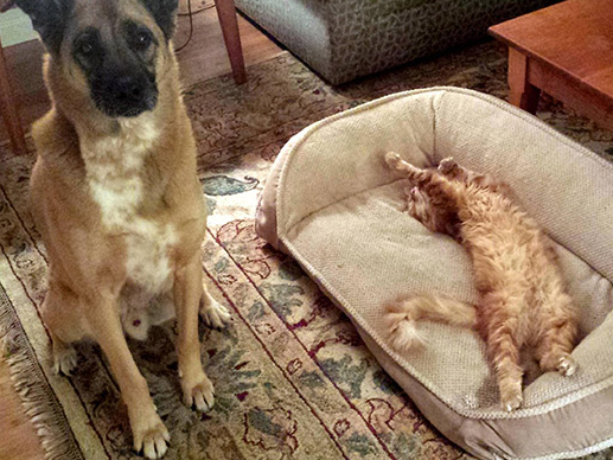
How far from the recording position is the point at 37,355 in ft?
5.84

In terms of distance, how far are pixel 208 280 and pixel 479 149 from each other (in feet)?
2.62

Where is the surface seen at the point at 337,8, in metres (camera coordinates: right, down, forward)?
(0.10, -0.72, 2.40)

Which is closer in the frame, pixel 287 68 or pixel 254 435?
pixel 254 435

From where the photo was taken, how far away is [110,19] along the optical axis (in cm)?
125

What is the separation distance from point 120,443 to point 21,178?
1113mm

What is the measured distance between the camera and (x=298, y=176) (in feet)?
6.22

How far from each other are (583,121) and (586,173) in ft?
2.21

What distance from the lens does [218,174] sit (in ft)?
7.50

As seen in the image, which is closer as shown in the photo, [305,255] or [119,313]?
[119,313]

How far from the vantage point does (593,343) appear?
4.68ft

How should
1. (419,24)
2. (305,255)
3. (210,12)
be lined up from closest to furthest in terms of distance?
(305,255)
(419,24)
(210,12)

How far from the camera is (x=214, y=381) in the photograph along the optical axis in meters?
1.68

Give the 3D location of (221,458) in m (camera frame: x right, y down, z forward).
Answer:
(-0.17, 0.47, 1.53)

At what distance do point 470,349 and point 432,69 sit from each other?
140cm

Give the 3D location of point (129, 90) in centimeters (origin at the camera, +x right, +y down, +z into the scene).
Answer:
(-30, -23, 125)

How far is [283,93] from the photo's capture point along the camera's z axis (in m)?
2.63

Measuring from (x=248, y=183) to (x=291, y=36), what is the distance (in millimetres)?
772

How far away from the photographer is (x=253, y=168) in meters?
2.30

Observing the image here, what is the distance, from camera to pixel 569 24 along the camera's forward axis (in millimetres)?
1973

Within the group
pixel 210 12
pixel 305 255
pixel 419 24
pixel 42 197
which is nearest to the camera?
pixel 42 197

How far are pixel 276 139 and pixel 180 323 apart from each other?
100 cm

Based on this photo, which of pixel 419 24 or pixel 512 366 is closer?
pixel 512 366
